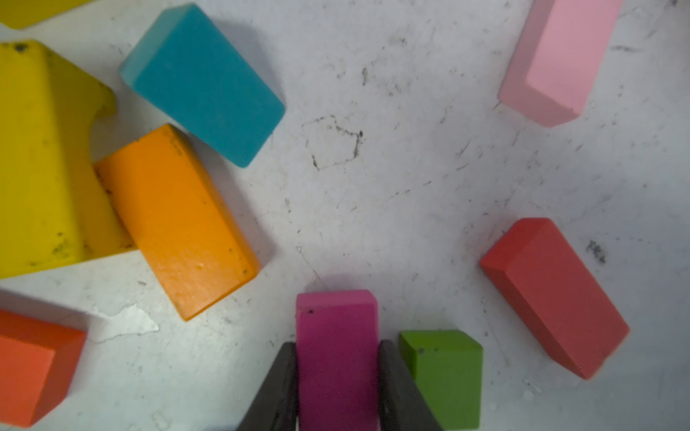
Prompt: Range to pixel (133, 164) in meters?
Response: About 0.081 metres.

Prompt: If I'm looking through this camera, how far away is pixel (310, 156) in meters?
Response: About 0.104 metres.

Prompt: Depth of pixel (459, 383) from the viewer in meters?
Response: About 0.098 metres.

Prompt: Find which of pixel (619, 306) and pixel (244, 332) lies farther from the camera.
Response: Pixel (619, 306).

Prompt: How much distance separates the camera from pixel (499, 97) in meters?
Response: About 0.115 metres.

Prompt: Tell me how far into the scene pixel (291, 158) sits, measured from the camera. Answer in meters.
Response: About 0.103 metres.

Prompt: In three-dimensional space, how far apart are pixel (244, 332) and pixel (459, 383) in meters?
Response: About 0.085 metres.

